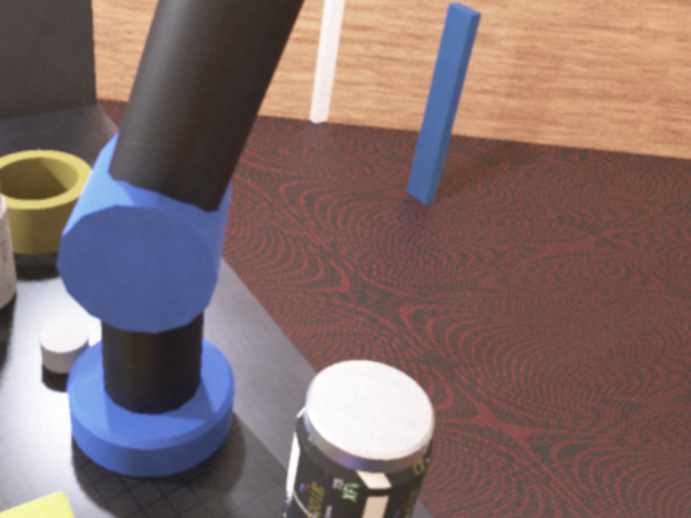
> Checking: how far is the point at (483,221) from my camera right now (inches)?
approx. 98.9 inches
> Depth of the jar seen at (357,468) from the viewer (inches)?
approx. 14.6 inches
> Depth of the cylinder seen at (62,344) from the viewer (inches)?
approx. 20.7 inches
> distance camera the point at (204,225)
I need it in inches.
approx. 15.2 inches
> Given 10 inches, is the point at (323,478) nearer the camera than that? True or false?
false
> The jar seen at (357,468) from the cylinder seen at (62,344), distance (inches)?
approx. 10.3 inches
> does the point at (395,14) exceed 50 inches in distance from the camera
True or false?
true
